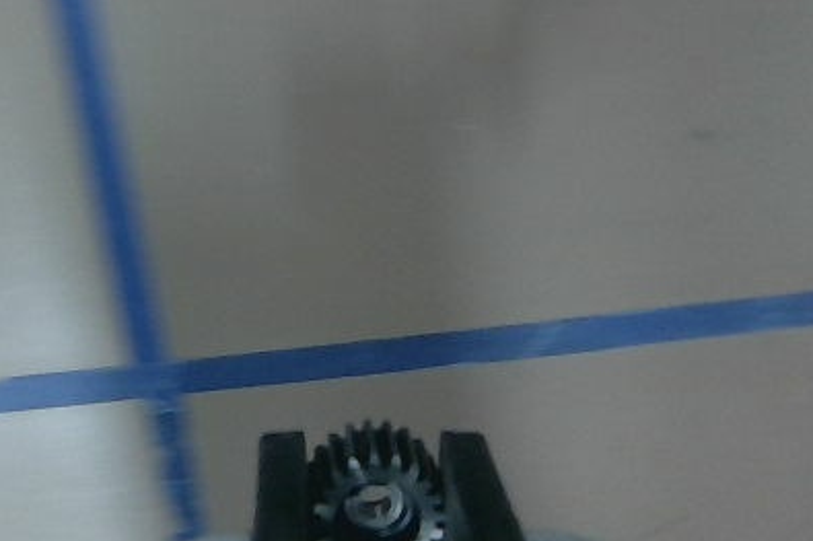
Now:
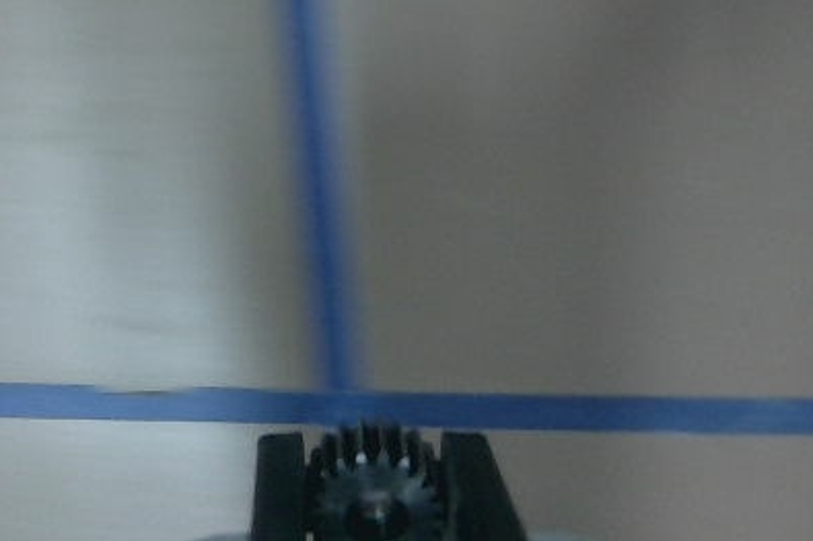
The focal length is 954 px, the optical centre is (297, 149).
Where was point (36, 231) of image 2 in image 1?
out of view
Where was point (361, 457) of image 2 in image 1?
on the gripper
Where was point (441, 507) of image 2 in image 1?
on the gripper
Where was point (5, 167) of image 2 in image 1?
out of view
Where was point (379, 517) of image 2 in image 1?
on the gripper
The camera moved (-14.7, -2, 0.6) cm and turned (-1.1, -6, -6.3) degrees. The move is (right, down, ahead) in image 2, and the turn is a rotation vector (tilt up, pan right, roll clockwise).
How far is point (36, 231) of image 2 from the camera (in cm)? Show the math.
In image 1: out of view, so can't triangulate
Estimated depth ≈ 26.7 cm
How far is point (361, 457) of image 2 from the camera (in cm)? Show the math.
In image 1: it moves with the camera, so can't triangulate
Estimated depth ≈ 14.6 cm
